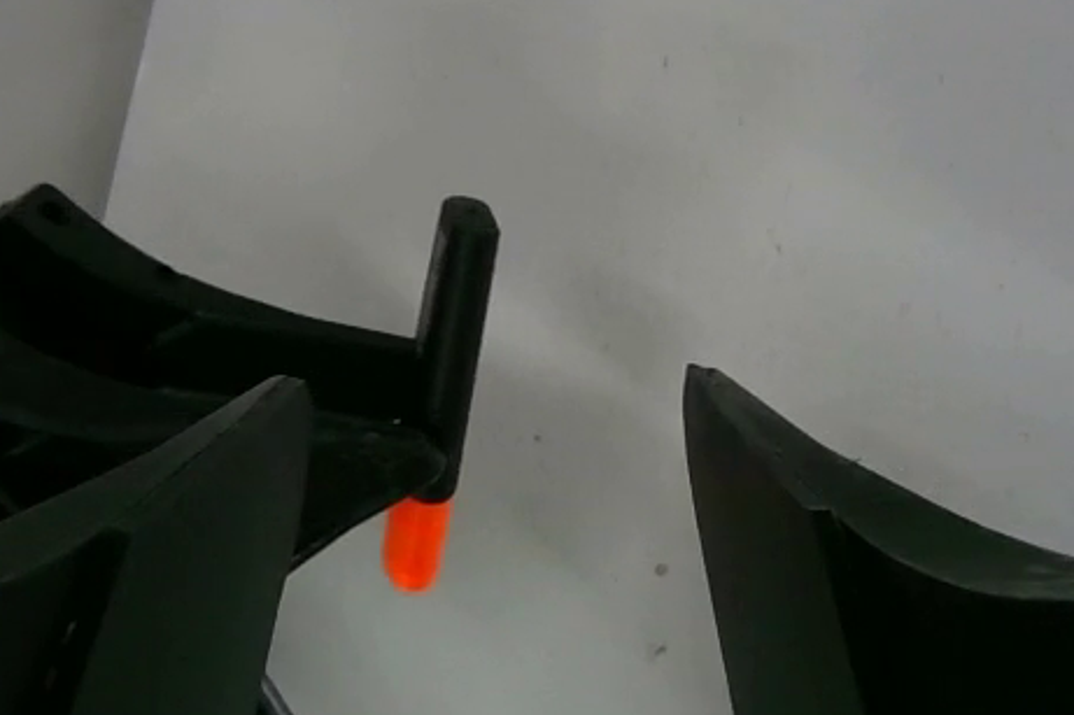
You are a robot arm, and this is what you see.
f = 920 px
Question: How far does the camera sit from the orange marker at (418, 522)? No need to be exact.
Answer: Approximately 23 cm.

